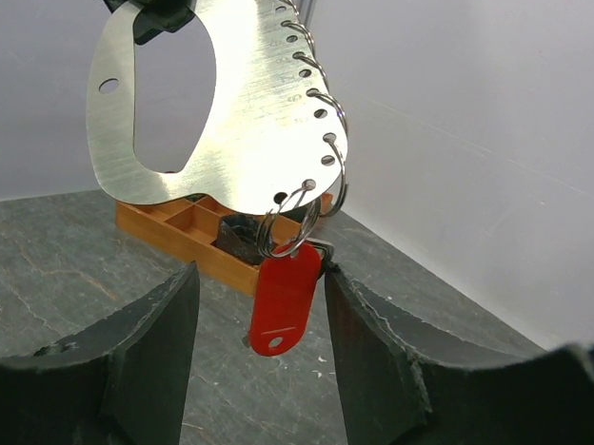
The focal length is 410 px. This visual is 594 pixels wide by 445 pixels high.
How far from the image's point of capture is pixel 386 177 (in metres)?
0.86

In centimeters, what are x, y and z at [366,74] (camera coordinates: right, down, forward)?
(14.0, -30.3, 85.6)

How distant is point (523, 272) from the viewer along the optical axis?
70.7 centimetres

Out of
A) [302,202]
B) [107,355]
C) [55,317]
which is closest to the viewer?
[107,355]

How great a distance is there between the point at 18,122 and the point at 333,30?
2.108 feet

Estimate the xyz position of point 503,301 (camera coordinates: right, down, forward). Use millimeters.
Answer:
(354, 137, 735)

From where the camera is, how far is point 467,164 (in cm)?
74.4

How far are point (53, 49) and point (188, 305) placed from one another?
696 mm

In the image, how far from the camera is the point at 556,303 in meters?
0.68

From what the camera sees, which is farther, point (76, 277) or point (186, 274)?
point (76, 277)

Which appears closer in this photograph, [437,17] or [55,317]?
[55,317]

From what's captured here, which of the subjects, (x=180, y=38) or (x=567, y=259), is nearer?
(x=567, y=259)

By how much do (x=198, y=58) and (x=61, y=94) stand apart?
0.894ft

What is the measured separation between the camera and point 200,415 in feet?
1.35

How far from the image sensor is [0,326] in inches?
17.04

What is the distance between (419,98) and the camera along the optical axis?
78.5cm

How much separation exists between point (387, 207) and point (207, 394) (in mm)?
560

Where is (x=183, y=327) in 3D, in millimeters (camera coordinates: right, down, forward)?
(-32, 30, 114)

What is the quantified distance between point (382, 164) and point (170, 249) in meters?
0.47

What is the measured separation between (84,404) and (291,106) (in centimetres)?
9.7

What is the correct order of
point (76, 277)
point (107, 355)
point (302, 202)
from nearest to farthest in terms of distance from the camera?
point (107, 355), point (302, 202), point (76, 277)

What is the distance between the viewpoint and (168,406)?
3.88 inches

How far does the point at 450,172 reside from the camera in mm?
765
